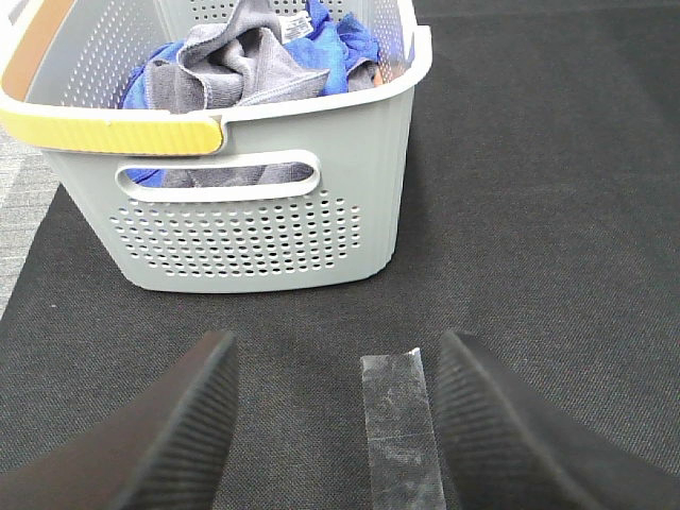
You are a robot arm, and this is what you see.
[request] is the grey perforated basket at (256,227) left or right of the yellow-padded handle at (118,128) in this picture?
[reply] right
[request] When the grey towel at (239,58) is moved to the grey perforated basket at (256,227), is the motion up or down in the image?
[reply] down
[request] I need the grey towel at (239,58) at the yellow-padded handle at (118,128). Do I move it left or right in the picture?
[reply] left
